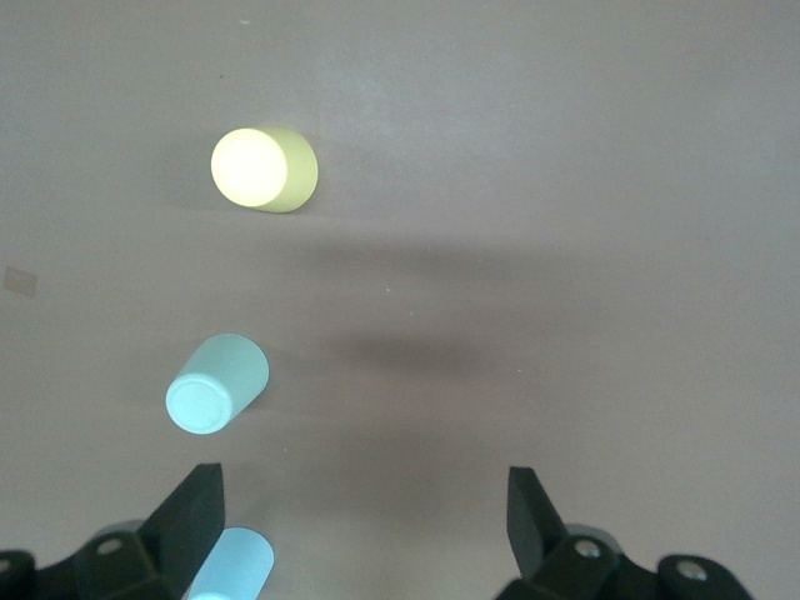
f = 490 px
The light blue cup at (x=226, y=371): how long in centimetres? 10.0 centimeters
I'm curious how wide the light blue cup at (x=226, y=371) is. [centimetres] 6.4 centimeters
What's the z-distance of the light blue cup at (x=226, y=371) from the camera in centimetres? 41.9 centimeters
